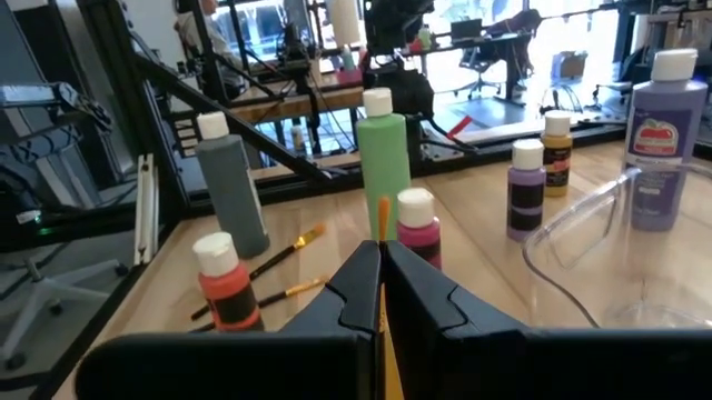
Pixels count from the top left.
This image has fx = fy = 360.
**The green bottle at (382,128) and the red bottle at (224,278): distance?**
roughly 0.192 m

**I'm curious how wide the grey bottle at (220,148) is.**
roughly 0.045 m

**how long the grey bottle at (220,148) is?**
roughly 0.162 m

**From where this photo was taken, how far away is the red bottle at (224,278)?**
roughly 0.254 m

